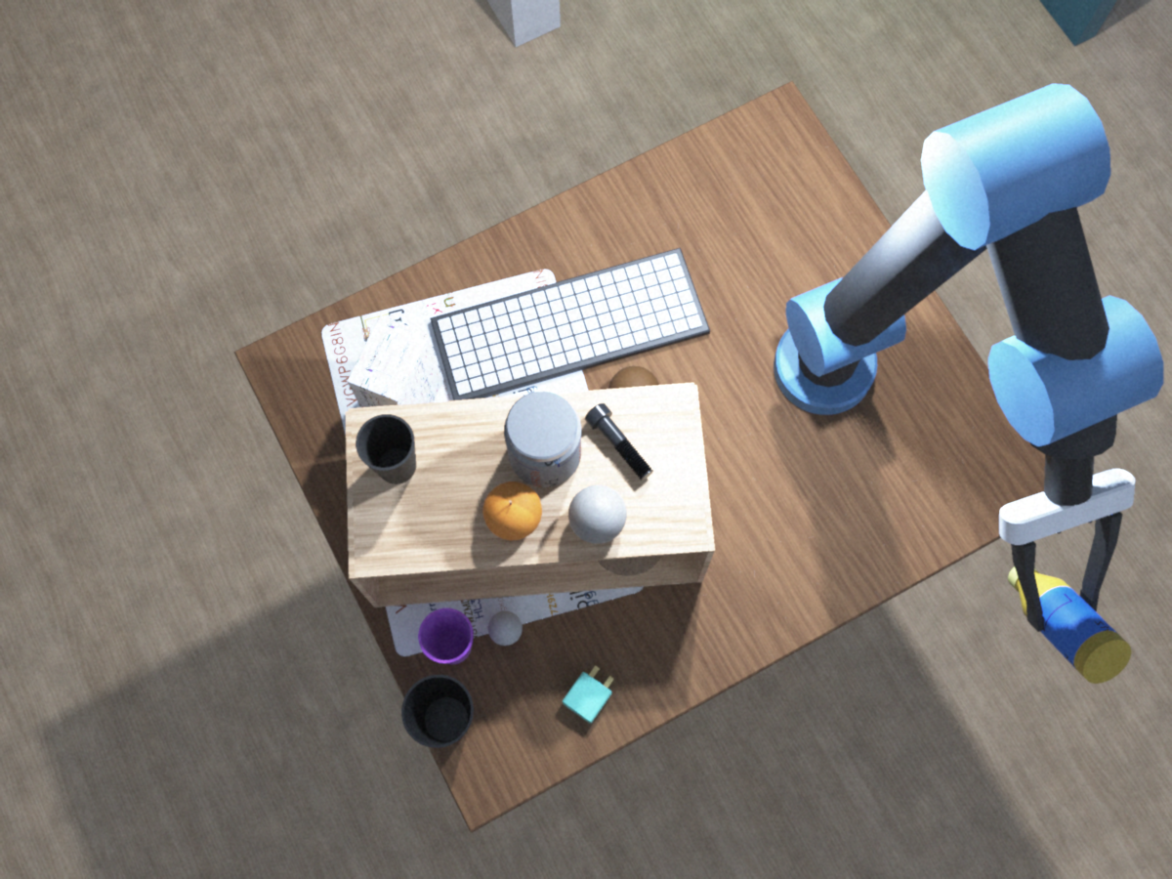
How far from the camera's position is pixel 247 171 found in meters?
2.896

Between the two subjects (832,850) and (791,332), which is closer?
(791,332)

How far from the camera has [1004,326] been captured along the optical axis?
2.771m

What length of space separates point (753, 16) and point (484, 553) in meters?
1.945

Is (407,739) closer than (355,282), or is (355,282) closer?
(407,739)

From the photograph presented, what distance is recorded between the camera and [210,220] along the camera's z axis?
2860 millimetres

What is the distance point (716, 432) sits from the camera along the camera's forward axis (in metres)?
1.730

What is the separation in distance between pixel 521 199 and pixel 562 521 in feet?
4.937

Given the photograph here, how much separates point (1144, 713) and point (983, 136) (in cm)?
184.9

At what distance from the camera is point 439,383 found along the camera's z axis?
5.700ft

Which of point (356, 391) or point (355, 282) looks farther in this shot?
point (355, 282)

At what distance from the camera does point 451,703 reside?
1.620 m

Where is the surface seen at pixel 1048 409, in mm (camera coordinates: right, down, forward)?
(401, -26, 1130)

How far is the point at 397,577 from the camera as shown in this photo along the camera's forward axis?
1665 mm

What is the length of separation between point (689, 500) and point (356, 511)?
15.17 inches

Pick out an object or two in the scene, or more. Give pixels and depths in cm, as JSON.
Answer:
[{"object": "cup", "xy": [388, 447], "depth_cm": 152.2}, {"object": "keyboard", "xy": [568, 326], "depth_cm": 175.8}]

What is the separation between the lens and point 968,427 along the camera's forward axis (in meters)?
1.730

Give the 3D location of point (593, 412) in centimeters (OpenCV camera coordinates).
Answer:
(0.9, -3.1, 151.4)
